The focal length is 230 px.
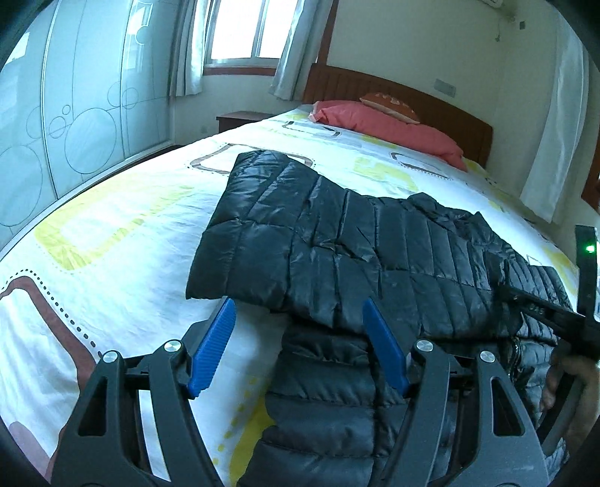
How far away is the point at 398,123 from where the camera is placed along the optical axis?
103.9cm

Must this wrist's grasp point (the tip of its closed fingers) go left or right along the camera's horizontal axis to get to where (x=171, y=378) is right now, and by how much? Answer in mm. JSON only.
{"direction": "left", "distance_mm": 38}

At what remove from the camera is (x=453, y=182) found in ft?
2.241

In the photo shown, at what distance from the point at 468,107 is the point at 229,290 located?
1.983 m

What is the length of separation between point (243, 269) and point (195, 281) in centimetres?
3.7

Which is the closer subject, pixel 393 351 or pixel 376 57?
pixel 393 351

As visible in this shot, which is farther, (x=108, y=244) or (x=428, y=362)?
(x=108, y=244)

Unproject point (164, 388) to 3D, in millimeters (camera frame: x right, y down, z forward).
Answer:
(-39, 43, 49)

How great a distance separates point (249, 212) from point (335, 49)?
5.766 ft

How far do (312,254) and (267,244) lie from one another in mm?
37

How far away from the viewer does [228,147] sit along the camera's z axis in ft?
1.768

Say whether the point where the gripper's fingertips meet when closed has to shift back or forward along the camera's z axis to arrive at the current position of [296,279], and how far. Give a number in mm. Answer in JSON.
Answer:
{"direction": "forward", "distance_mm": 24}

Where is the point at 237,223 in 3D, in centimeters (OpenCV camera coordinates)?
(-4.7, -1.6, 17.3)

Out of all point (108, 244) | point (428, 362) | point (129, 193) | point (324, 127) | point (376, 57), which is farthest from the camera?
point (376, 57)

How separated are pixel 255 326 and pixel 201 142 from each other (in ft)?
1.851

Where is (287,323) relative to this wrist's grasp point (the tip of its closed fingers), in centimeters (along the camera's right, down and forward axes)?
(-0.9, 3.1, 5.1)

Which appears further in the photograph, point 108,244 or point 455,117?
point 455,117

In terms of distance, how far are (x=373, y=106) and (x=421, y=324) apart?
4.192 feet

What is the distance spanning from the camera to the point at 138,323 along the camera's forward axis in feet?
0.509

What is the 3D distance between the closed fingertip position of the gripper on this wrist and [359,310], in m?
0.055

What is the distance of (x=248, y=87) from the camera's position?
1504 millimetres

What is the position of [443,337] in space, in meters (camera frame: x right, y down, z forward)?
(0.122, 0.080, 0.155)

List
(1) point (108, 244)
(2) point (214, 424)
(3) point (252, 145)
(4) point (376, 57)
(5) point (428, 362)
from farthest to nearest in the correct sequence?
(4) point (376, 57)
(3) point (252, 145)
(1) point (108, 244)
(2) point (214, 424)
(5) point (428, 362)

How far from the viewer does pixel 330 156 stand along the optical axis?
23.73 inches

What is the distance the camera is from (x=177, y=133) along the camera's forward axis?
1843mm

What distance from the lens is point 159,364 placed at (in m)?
0.059

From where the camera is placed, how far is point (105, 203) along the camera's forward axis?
0.888 feet
